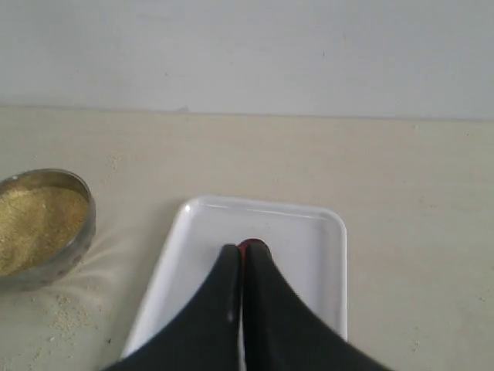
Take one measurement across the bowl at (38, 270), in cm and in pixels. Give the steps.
Real size ≈ 13.4 cm
Edge pixels: (47, 168), (47, 284)
Size in pixels = 284 - 168 = 116 px
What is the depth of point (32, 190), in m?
0.448
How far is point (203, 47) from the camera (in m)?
0.516
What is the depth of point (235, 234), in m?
0.444
